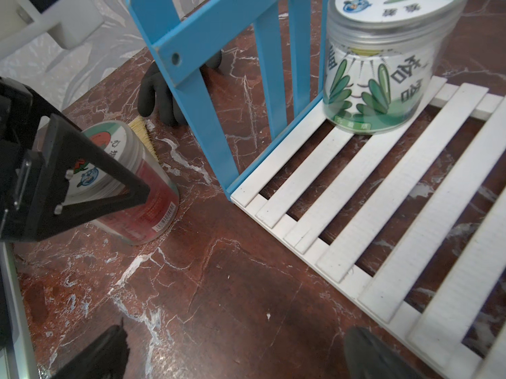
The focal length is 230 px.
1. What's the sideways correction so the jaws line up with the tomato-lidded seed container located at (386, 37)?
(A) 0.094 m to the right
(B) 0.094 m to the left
(A) 0.094 m to the right
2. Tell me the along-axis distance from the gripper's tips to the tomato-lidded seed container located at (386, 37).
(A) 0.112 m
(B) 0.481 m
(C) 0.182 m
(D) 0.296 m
(A) 0.112 m
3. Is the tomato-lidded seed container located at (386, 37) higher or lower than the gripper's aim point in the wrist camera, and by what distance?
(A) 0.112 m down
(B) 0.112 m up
(B) 0.112 m up
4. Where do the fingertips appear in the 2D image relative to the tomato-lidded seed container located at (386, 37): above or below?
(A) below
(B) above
(A) below
